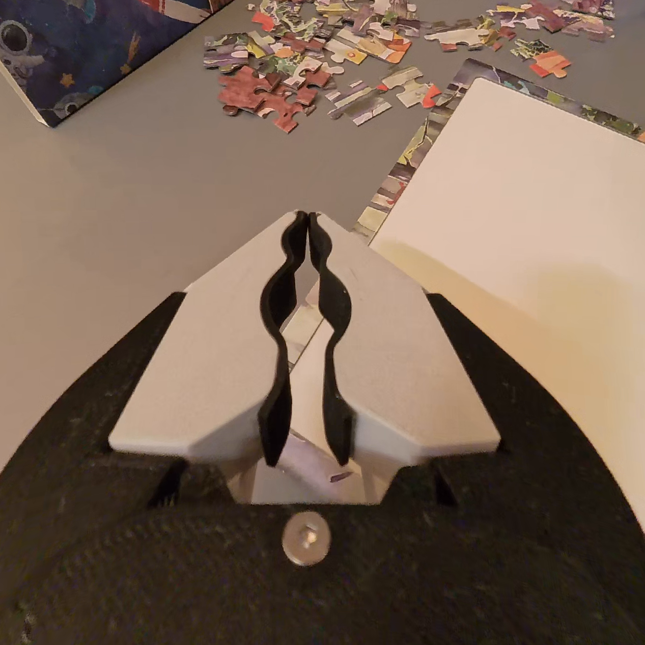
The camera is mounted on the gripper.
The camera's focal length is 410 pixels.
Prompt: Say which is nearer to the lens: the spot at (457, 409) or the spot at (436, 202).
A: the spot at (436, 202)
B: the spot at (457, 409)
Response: B

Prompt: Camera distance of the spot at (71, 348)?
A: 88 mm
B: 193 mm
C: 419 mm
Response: B

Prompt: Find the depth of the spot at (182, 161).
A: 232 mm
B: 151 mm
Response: A

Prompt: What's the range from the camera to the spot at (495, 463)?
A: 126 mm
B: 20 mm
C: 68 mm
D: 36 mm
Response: C

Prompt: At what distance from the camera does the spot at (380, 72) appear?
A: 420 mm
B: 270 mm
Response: B

